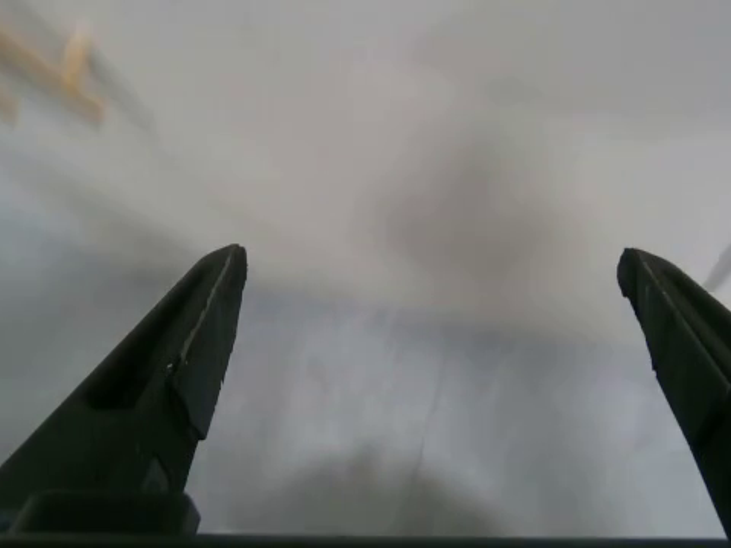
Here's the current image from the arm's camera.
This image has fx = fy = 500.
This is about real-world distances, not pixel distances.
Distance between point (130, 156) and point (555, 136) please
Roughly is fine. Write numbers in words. fourteen inches
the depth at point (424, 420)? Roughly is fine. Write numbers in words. twenty-eight inches
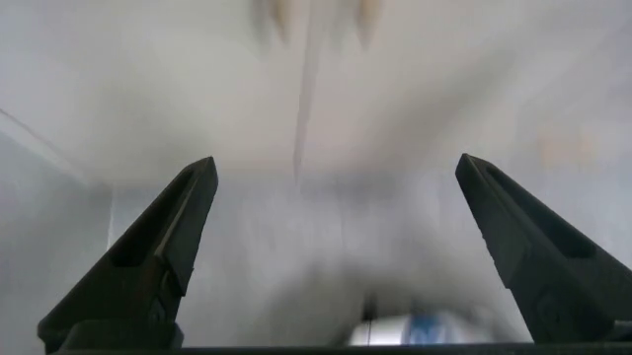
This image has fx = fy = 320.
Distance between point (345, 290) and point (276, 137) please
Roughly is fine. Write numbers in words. sixteen inches
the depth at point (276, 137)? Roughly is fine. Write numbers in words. twenty-two inches
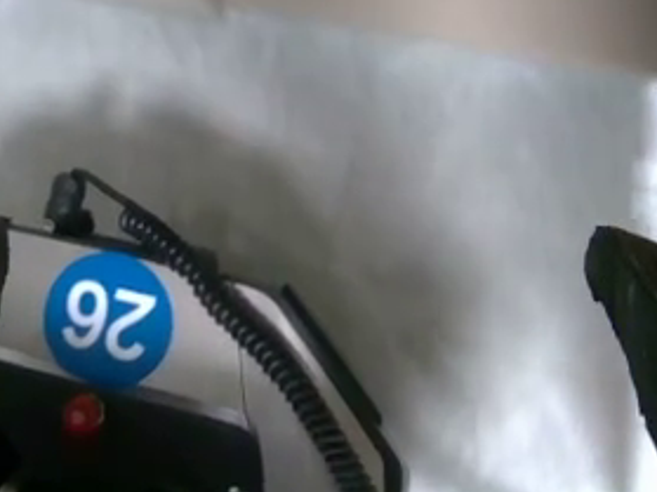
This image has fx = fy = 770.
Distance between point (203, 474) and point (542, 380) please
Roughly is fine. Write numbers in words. fourteen inches
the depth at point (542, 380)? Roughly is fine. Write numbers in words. twenty-nine inches
